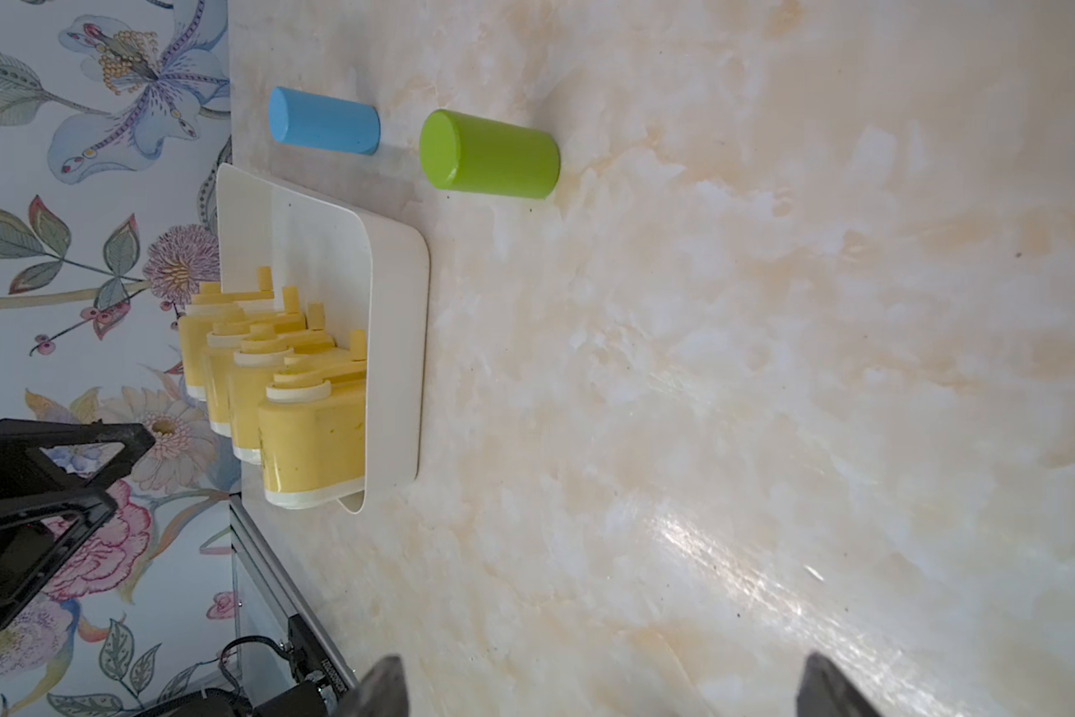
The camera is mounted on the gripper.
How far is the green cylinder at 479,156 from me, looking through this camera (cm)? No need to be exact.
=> Approx. 23 centimetres
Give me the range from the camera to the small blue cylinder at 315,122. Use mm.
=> Approx. 330 millimetres
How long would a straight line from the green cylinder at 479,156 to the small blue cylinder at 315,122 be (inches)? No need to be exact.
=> Approx. 7 inches
